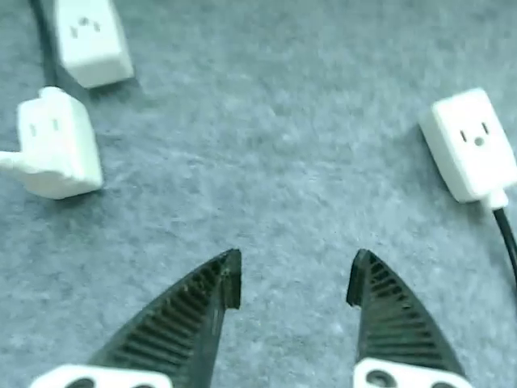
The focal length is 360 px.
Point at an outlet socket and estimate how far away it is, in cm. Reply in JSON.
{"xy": [472, 145], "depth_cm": 17.3}
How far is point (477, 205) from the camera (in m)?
0.189
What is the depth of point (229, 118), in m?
0.195
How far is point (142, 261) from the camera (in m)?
0.186
